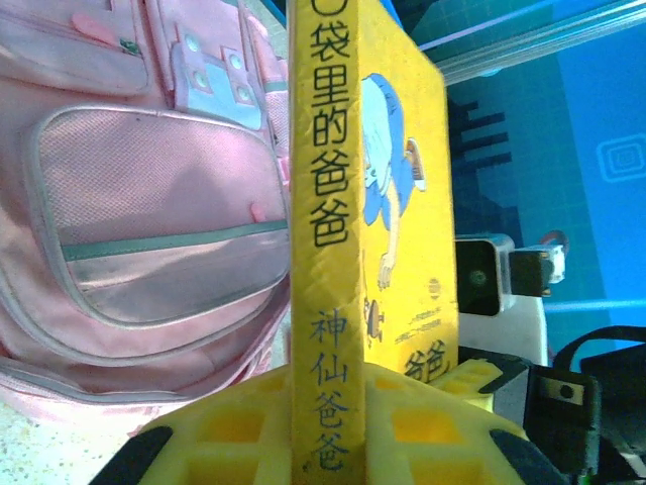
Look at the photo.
How far does the spot at [556, 391] lie from the point of view of this shot, in millimeters? Answer: 183 millimetres.
Check whether the spot at [164, 345] lies at a greater depth than the spot at [588, 460]. True or false? Answer: True.
Along the viewing direction, how far away is the spot at [419, 103], in millimeters? Answer: 170 millimetres.
Looking at this photo, what's the depth of the spot at [419, 107], in millimeters? Answer: 168 millimetres.
which is nearer, the spot at [632, 190] or the spot at [462, 75] Answer: The spot at [632, 190].
Give the 3D distance separating the spot at [462, 75] and the spot at [419, 107]. I need it in millimeters. Answer: 745 millimetres.
